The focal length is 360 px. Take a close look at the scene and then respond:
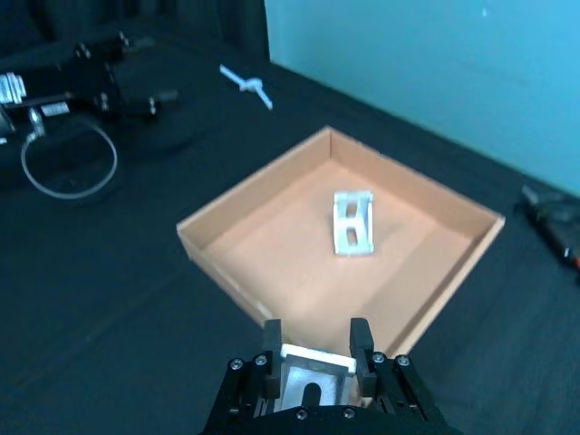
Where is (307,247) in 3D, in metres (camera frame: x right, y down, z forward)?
(0.017, 0.028, 0.337)

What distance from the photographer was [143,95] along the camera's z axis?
532 millimetres

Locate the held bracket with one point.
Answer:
(313,381)

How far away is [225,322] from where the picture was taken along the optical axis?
292mm

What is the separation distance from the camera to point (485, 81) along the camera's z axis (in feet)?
2.15

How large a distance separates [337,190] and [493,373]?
0.22 metres

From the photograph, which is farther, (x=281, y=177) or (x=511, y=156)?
(x=511, y=156)

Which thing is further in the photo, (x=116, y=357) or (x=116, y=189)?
(x=116, y=189)

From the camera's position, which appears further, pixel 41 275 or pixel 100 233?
pixel 100 233

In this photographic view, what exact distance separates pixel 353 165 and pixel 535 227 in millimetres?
190

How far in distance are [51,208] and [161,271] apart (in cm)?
16.0

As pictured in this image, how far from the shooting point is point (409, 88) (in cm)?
77.1

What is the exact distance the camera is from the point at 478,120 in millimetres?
706

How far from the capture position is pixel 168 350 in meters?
0.28

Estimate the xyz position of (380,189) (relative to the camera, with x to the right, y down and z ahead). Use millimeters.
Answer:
(98, -31, 387)

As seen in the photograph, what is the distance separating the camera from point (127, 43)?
37.3 centimetres

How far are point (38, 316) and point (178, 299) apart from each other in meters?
0.12

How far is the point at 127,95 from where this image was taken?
20.99 inches
